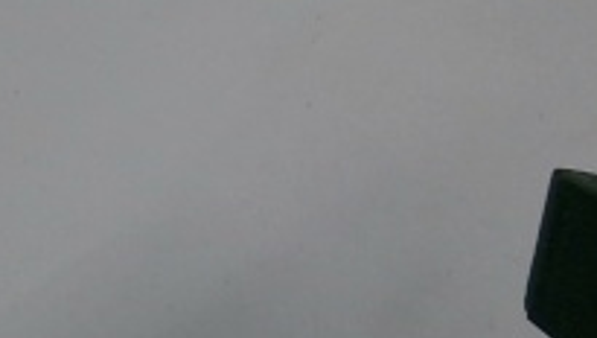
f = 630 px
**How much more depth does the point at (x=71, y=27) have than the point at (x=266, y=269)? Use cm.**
6.4 cm

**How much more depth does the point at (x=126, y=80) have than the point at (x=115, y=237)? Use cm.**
3.8 cm

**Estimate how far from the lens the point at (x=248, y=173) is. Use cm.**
19.9 cm

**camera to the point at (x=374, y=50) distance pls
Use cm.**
22.8 cm

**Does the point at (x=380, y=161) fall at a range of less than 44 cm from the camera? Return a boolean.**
true

